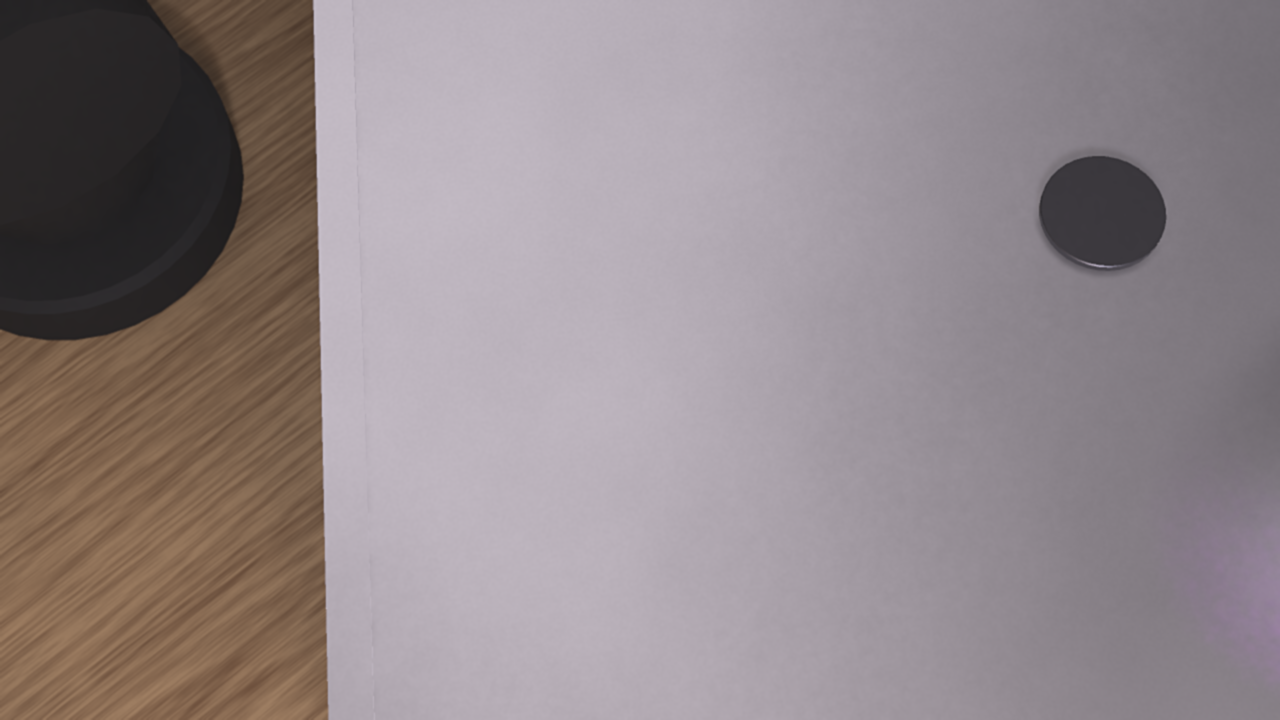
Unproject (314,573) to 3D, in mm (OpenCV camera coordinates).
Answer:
(-130, 85, 777)

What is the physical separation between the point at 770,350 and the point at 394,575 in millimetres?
85

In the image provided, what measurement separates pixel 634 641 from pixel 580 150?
0.104m

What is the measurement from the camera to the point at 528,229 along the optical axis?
0.393 m

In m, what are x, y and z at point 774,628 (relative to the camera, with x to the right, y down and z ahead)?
(0.025, 0.050, 0.360)

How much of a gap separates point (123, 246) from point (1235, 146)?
51.9 centimetres

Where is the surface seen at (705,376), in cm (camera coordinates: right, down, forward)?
(1.3, 0.3, 38.0)

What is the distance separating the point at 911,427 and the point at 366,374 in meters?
0.107

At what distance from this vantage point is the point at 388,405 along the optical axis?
0.379m

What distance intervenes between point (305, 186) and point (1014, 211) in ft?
1.659

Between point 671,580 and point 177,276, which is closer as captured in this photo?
point 671,580

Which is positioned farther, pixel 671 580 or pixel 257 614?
pixel 257 614

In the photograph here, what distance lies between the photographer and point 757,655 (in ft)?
1.176

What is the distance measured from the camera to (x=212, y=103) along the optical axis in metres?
0.822

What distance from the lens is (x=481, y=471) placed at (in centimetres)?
37.3

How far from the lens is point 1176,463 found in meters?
0.371

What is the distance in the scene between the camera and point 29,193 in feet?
2.361

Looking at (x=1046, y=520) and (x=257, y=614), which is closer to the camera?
(x=1046, y=520)

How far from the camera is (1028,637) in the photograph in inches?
14.13

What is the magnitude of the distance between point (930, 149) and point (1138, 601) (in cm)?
10.1

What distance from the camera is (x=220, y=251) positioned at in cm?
82.8
